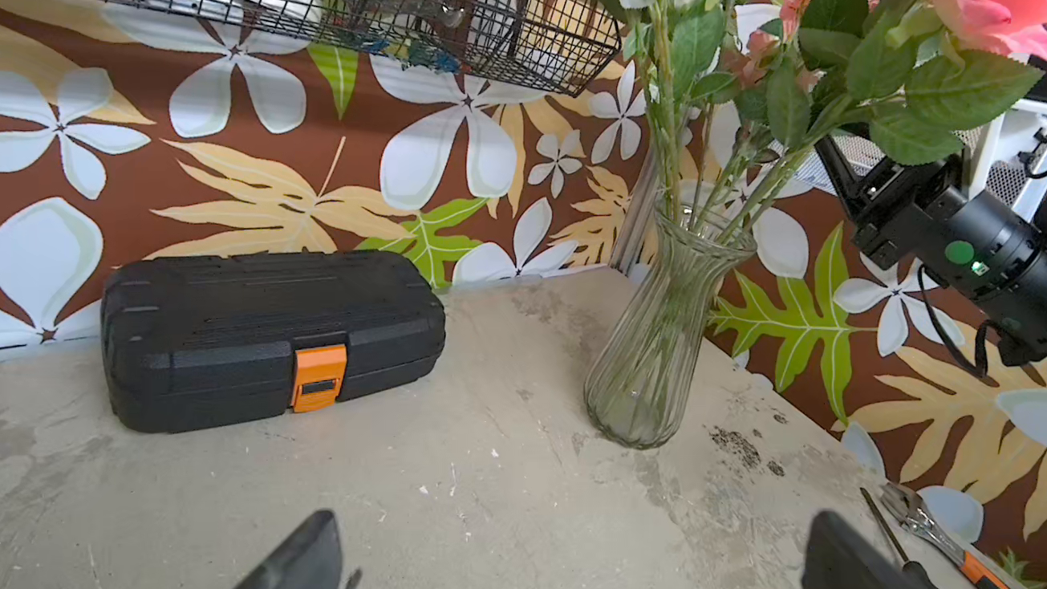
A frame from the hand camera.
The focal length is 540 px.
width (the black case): 137 mm
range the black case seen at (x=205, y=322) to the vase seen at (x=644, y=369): 358 mm
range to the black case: 393 mm
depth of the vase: 505 mm
